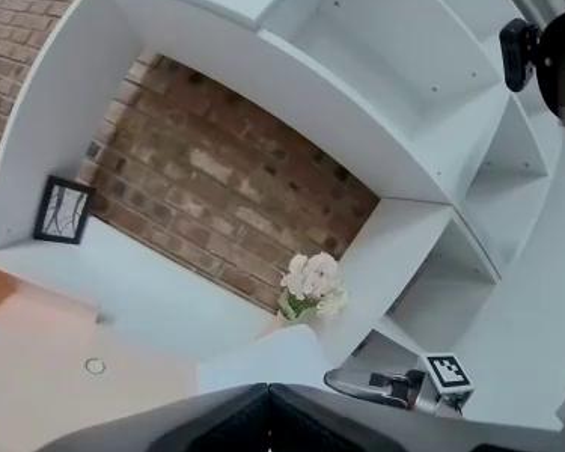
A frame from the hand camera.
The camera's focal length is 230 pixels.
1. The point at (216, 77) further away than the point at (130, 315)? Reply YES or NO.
YES
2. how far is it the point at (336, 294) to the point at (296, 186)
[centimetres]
31.9 cm
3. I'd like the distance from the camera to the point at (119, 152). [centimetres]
52.3 cm
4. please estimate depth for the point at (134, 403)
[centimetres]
21.3 cm
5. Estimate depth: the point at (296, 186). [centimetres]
61.7 cm
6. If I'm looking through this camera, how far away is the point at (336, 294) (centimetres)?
41.3 cm
